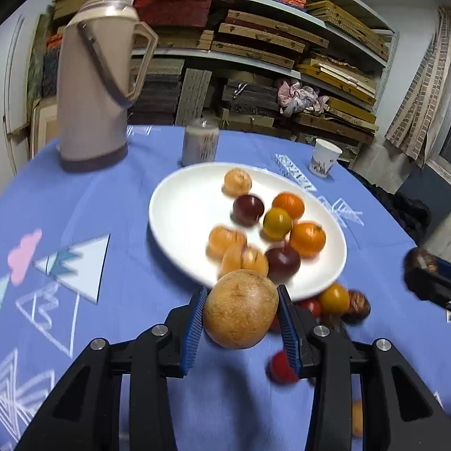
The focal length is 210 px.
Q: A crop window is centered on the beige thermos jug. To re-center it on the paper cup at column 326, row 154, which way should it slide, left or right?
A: right
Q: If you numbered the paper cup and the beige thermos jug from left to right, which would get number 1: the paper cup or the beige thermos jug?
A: the beige thermos jug
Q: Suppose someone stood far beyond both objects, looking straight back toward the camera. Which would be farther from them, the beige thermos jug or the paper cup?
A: the beige thermos jug
